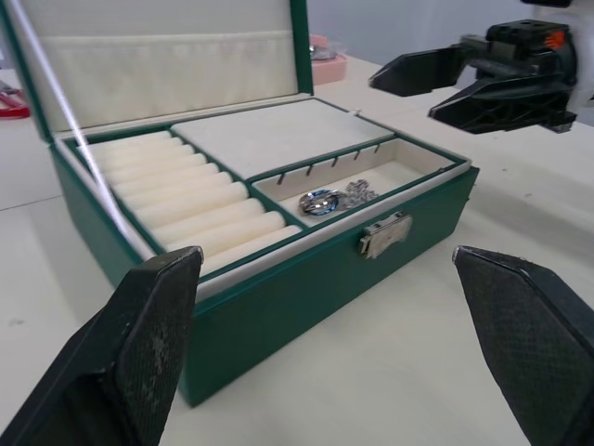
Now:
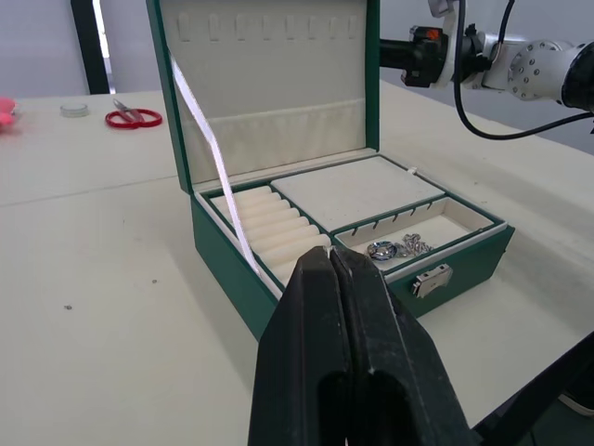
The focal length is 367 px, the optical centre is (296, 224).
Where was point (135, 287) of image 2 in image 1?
out of view
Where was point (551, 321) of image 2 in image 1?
out of view
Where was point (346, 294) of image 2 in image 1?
on the gripper
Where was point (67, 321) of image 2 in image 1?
out of view
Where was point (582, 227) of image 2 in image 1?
out of view
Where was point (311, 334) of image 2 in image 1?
on the gripper
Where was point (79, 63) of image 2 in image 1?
out of view
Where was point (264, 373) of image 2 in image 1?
on the gripper
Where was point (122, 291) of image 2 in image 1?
out of view
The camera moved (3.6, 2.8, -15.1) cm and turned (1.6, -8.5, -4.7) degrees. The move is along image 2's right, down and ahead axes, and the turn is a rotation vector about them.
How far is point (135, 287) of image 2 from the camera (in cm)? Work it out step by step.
Match in image 1: out of view, so can't triangulate
Depth by eye ~ 29.8 cm
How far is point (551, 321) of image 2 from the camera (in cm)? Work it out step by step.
Match in image 1: out of view, so can't triangulate
Depth by eye ~ 29.7 cm
